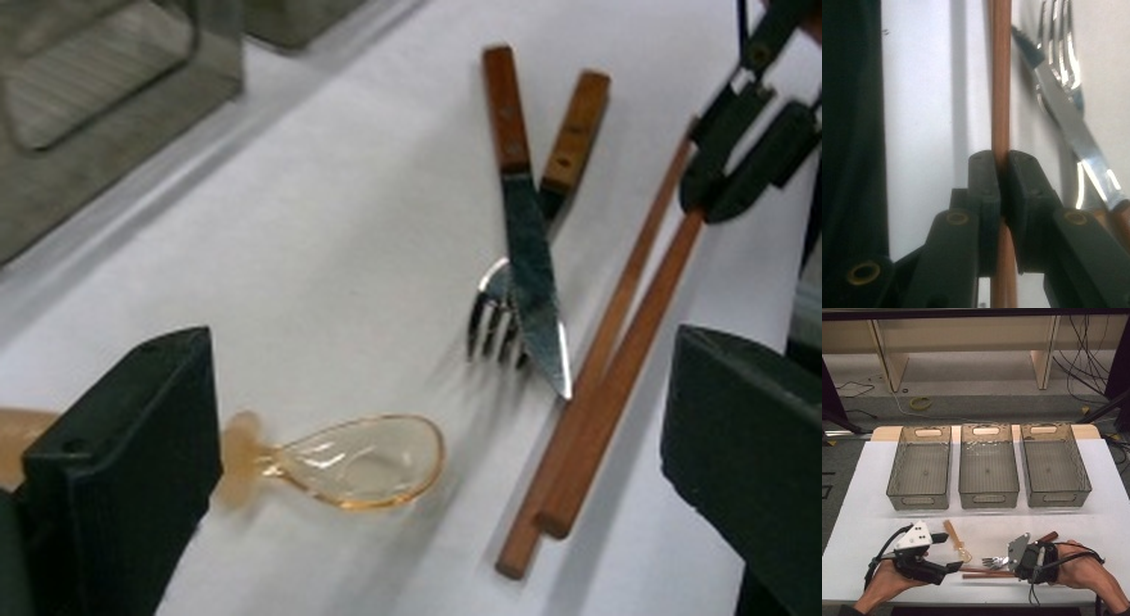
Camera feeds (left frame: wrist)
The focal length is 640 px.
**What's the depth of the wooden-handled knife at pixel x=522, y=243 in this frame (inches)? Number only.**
9.1

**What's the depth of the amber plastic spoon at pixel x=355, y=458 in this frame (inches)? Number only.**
7.0

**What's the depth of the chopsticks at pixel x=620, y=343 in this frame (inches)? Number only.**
8.6

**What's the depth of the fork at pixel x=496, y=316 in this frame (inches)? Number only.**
8.6

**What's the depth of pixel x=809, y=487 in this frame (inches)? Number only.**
2.9

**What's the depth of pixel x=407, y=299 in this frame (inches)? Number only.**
8.7

